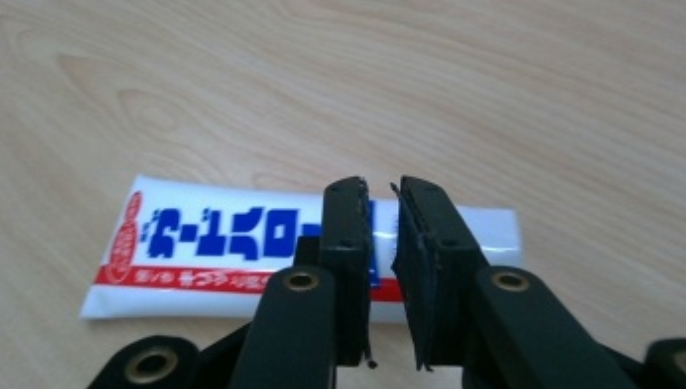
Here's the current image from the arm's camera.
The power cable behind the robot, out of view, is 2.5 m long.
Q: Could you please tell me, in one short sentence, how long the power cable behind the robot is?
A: The power cable is 2.5 m long.
Q: How far does the surface at (349, 171) lie from the point of view of this shot in inches? Answer in a sentence.
A: The depth is 7.3 inches.
Q: Next: the surface at (238, 36) or the surface at (232, 153), which is closer to the camera? Tell me briefly.
A: The surface at (232, 153), it seems.
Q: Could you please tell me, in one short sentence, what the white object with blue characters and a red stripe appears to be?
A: It appears to be a tube of toothpaste.
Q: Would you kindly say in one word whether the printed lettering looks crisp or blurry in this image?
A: Blurry
Q: Which of these two is further from the camera: the surface at (110, 209), the surface at (478, 10)? Tell me briefly.
A: The surface at (478, 10), by depth.
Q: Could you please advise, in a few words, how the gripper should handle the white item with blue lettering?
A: Grip it gently, without squeezing hard.
Q: How far is the toothpaste tube at (223, 245) from where the picture was taken in inches? Tell me briefly.
A: Somewhere near 5.9 inches.
